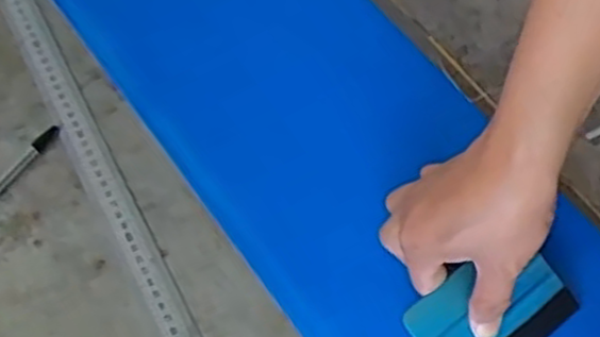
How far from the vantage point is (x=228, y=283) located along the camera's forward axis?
556mm

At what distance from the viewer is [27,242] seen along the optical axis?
23.72 inches

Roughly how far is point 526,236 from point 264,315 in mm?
190

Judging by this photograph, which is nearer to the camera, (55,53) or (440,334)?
(440,334)

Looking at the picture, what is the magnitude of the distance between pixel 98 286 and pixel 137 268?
29mm

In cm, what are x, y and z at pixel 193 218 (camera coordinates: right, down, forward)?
(-7.4, 3.5, 58.4)

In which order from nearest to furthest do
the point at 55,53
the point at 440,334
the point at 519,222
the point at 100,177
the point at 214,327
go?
the point at 519,222 → the point at 440,334 → the point at 214,327 → the point at 100,177 → the point at 55,53

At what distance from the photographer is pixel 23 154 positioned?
0.636m

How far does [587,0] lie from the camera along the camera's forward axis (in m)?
0.373

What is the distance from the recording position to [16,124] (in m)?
0.651

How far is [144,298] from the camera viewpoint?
567mm

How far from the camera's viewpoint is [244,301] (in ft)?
1.800

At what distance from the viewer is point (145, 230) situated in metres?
0.589

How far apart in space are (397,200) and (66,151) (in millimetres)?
264

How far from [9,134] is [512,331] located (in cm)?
40.3

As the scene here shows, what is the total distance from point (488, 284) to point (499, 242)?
34mm

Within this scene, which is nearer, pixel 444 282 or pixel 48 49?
pixel 444 282

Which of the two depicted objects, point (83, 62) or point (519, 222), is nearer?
point (519, 222)

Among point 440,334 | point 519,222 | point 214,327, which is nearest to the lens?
point 519,222

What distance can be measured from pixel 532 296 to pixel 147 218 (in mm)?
274

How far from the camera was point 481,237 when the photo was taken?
1.444ft

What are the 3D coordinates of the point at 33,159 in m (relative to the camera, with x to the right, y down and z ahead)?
(-0.197, -0.006, 0.635)

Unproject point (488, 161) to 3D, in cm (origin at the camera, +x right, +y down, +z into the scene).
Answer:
(10.1, -0.4, 42.8)
